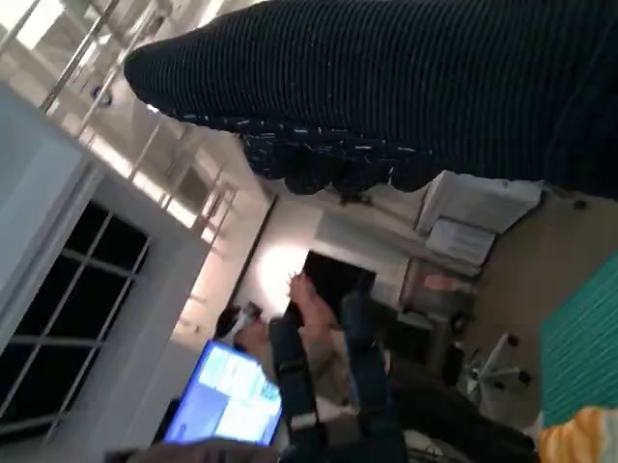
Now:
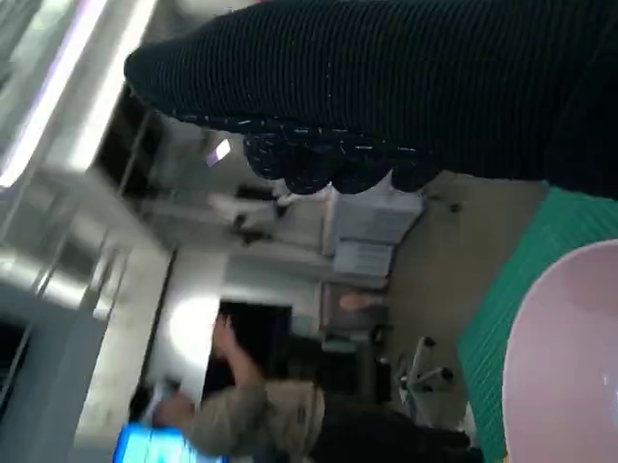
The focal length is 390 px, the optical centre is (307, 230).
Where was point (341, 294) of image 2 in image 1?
[428, 272]
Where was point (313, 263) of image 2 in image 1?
[406, 236]
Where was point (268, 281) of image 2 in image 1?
[358, 244]
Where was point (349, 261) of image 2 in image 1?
[443, 241]
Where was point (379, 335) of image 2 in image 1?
[459, 322]
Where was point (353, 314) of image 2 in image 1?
[436, 295]
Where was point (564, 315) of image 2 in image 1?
out of view
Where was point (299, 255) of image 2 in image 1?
[394, 225]
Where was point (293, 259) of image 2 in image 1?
[386, 228]
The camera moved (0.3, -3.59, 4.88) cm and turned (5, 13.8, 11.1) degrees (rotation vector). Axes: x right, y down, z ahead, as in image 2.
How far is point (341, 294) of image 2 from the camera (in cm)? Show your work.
In image 1: (428, 272)
Lens distortion: small
Corrected for the turn = (428, 272) rotated by (-5, -13.8, -11.1) degrees = (340, 290)
Disparity in y = 290 - 294 = -4 px, too small to triangulate
Depth by eye: about 413.4 cm
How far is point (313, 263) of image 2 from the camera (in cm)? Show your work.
In image 1: (406, 236)
Lens distortion: small
Corrected for the turn = (406, 236) rotated by (-5, -13.8, -11.1) degrees = (313, 260)
Disparity in y = 260 - 263 = -3 px, too small to triangulate
Depth by eye: about 416.2 cm
